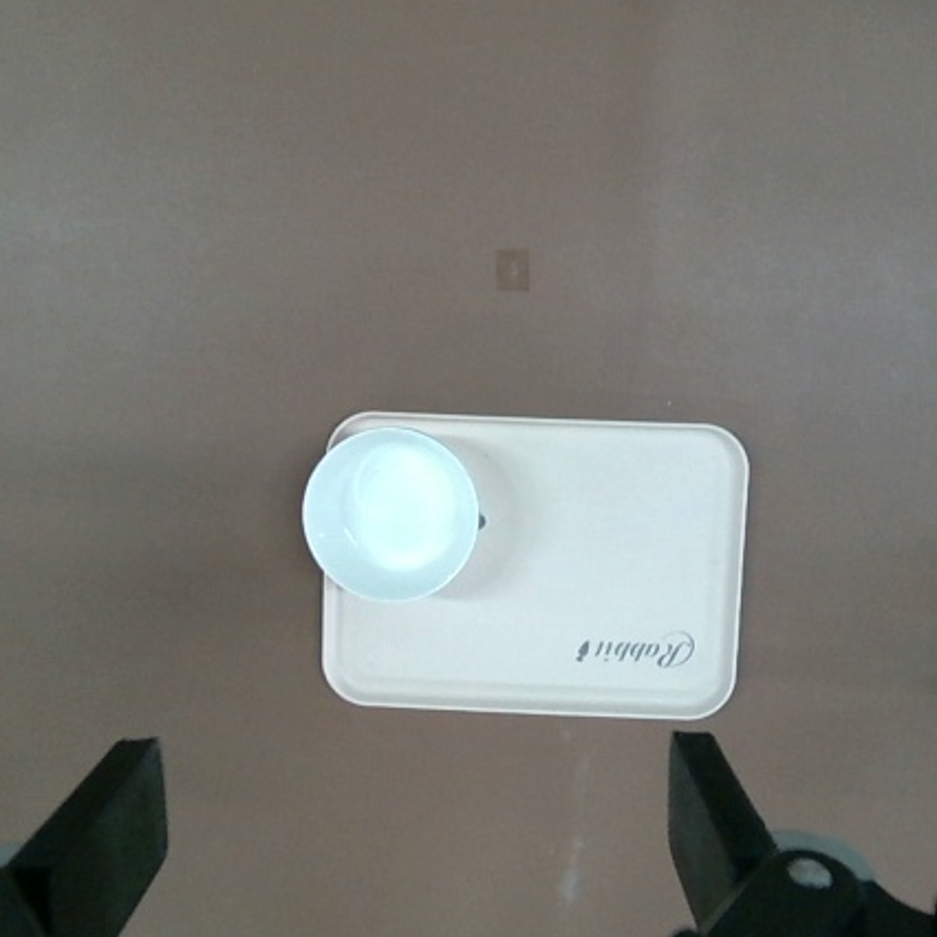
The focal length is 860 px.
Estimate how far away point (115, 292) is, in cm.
62.5
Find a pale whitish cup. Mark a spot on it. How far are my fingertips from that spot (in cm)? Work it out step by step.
Where the fingertips would meet: at (420, 751), depth ≈ 16.4 cm
Pale whitish cup: at (391, 517), depth ≈ 61.4 cm
Ahead = object depth − fingertip depth = 61.4 − 16.4 = 45.0 cm
Right of the fingertips ≈ -4.9 cm
Down from the fingertips ≈ 0.1 cm
Distance = √(ahead² + right² + down²) = √(45.0² + (-4.9)² + 0.1²) = 45.3 cm
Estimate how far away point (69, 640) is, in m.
0.644
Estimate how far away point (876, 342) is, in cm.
61.3
